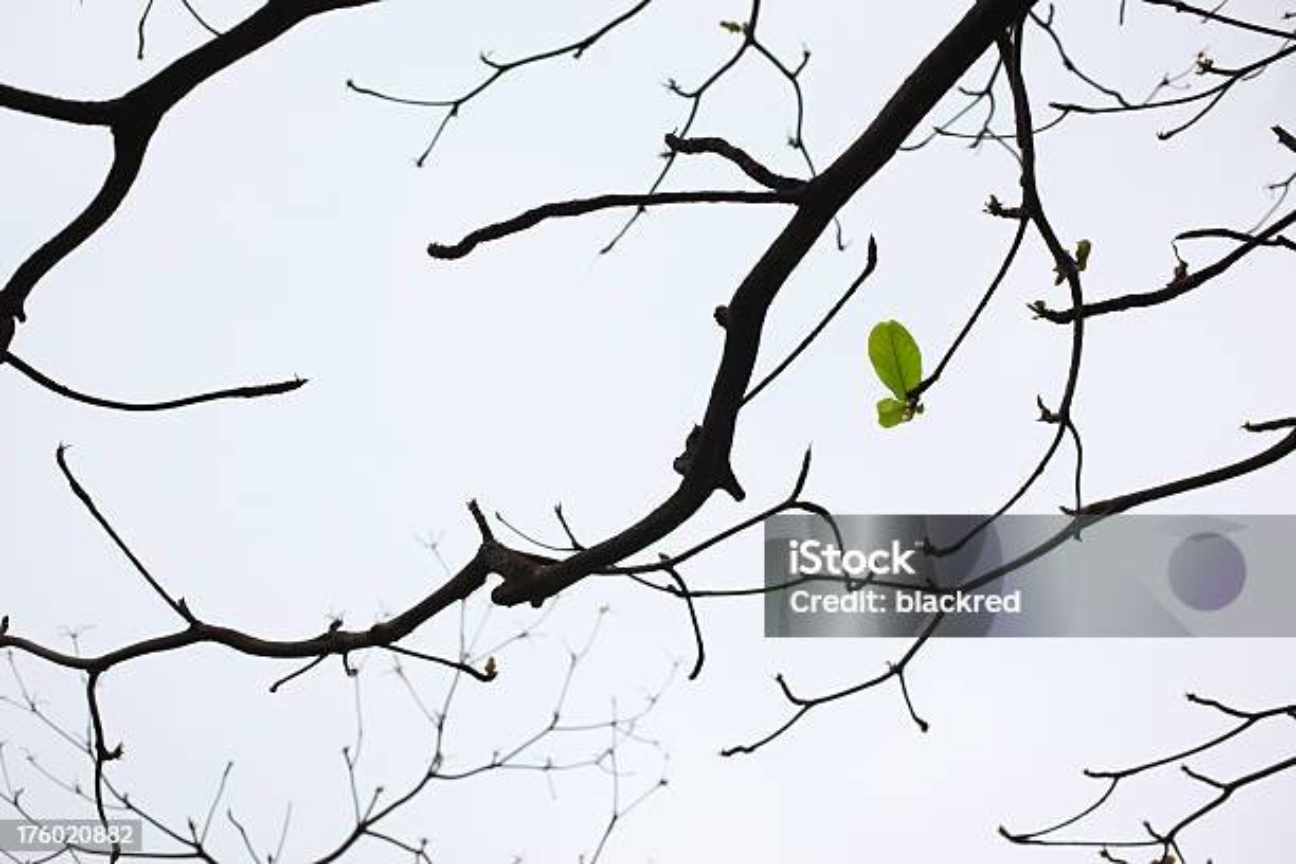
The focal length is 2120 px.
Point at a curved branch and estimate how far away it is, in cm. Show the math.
Position in the image: (594, 208)
Opposite edges: (428, 246), (788, 191)
Size in the image = √((788 - 428)² + (246 - 191)²) = 364 px
True size ≈ 32.3 cm
Depth = focal length · true size / size in the image = 2120 · 32.3 / 364 = 188.1 cm
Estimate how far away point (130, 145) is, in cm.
179.6
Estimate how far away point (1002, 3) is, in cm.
191.8
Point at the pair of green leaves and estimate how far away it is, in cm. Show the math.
Position in the image: (896, 371)
Opposite edges: (890, 322), (901, 422)
Size in the image = √((901 - 890)² + (422 - 322)²) = 101 px
True size ≈ 11.2 cm
Depth = focal length · true size / size in the image = 2120 · 11.2 / 101 = 235.1 cm
